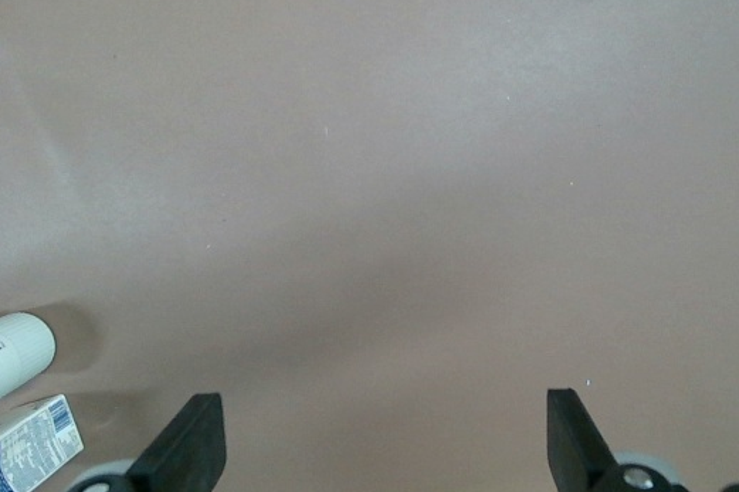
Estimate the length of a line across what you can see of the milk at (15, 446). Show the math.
Real size ≈ 7.8 cm
Edges: (0, 424), (41, 483)
Size in pixels = √((41 - 0)² + (483 - 424)²) = 72 px
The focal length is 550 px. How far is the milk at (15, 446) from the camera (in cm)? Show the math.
Distance from the camera = focal length × real size / size in pixels = 550 × 7.8 / 72 = 59.6 cm
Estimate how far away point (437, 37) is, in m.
0.56
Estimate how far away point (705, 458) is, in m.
0.61
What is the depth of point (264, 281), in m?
0.61
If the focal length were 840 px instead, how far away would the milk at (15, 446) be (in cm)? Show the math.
Distance from the camera = focal length × real size / size in pixels = 840 × 7.8 / 72 = 91.0 cm
